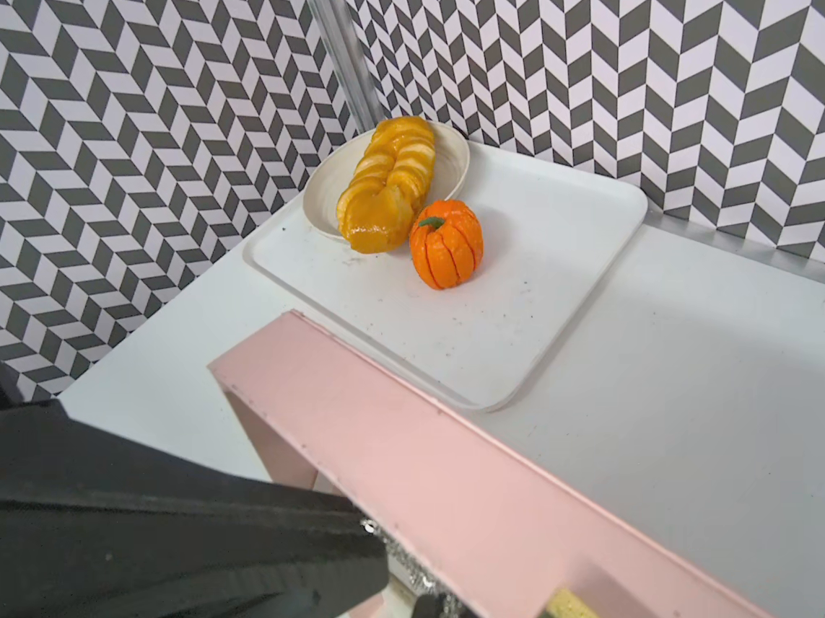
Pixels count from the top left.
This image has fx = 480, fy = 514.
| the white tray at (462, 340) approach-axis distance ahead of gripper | 29.7 centimetres. |
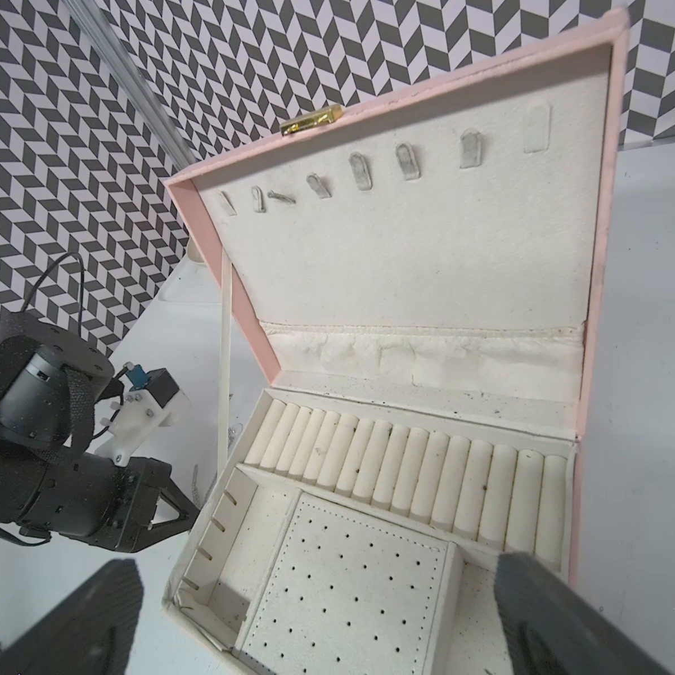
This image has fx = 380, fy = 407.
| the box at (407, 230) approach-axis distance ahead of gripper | 15.0 centimetres. |
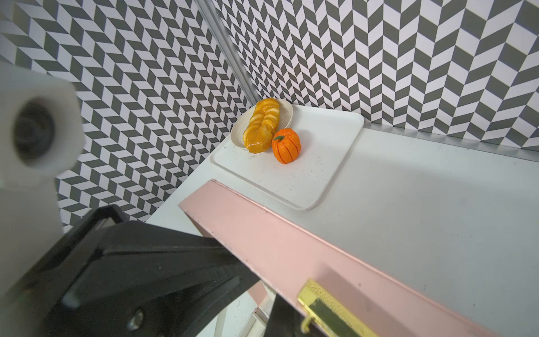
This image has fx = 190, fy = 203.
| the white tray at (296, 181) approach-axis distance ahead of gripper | 28.8 centimetres. |
